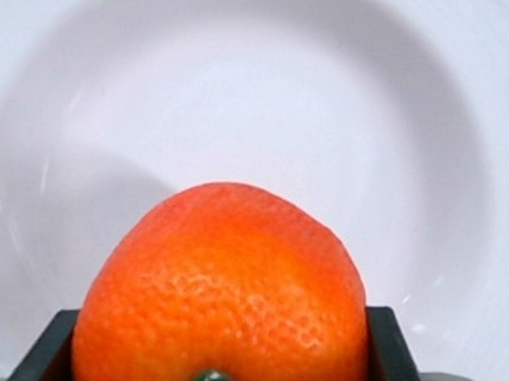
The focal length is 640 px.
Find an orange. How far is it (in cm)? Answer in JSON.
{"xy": [220, 358], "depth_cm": 12.4}
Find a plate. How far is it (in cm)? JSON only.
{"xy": [256, 15], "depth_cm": 20.8}
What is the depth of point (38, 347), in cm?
13.6
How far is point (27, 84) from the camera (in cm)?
19.5
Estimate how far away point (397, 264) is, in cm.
21.6
